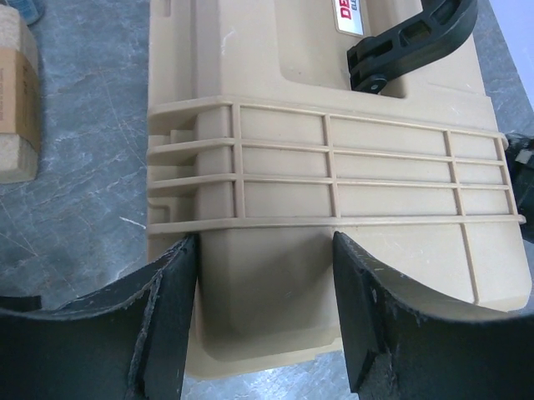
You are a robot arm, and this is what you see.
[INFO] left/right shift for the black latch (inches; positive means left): -3
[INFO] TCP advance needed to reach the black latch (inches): 3
